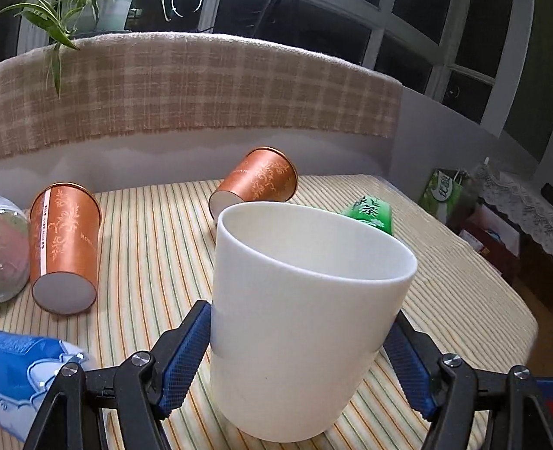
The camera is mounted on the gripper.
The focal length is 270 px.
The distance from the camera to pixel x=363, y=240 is 0.114 m.
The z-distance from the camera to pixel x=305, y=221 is 0.120 m.
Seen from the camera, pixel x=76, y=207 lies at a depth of 0.160 m.
